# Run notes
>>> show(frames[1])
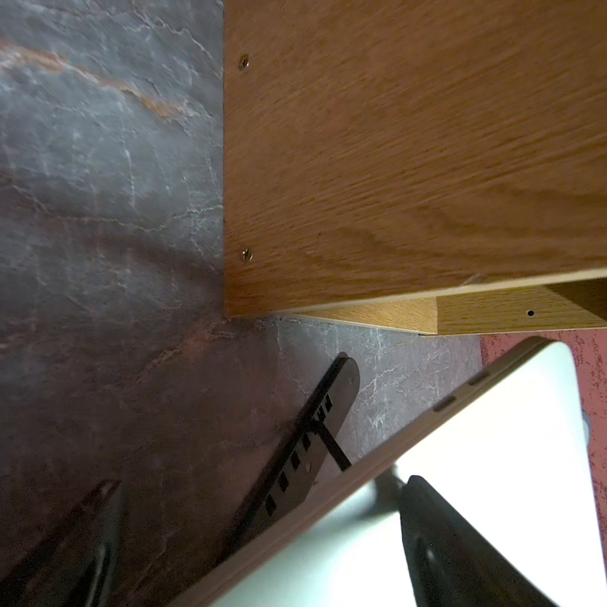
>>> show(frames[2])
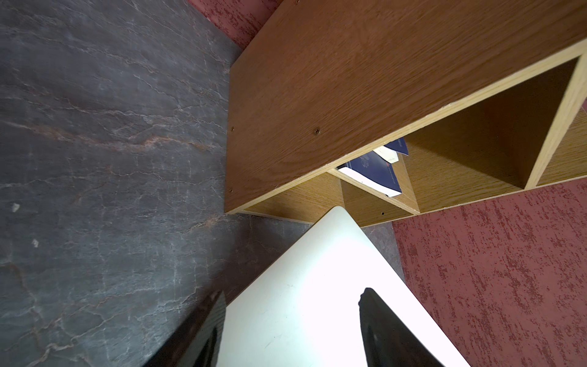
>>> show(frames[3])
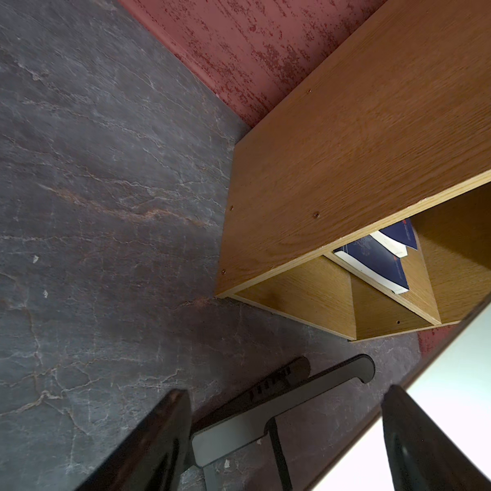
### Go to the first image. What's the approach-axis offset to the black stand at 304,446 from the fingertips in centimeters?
~8.3 cm

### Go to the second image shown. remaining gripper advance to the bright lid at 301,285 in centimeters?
~6.5 cm

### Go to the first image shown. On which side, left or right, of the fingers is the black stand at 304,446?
Right

